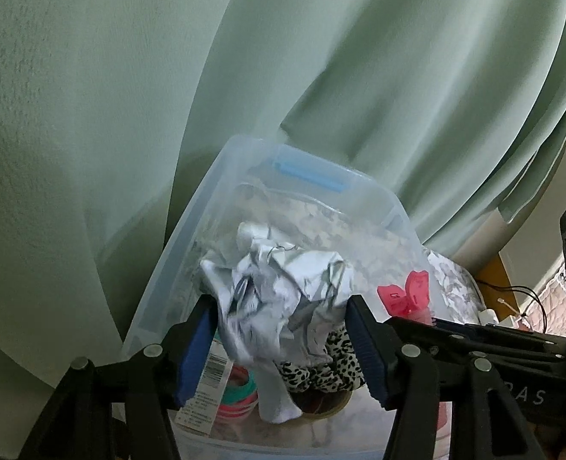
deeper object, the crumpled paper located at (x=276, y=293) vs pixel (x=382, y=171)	Pixel (x=382, y=171)
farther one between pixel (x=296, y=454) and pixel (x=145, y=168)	Pixel (x=145, y=168)
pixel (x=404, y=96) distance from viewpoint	34 cm
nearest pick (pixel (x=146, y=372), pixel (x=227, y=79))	Pixel (x=146, y=372)
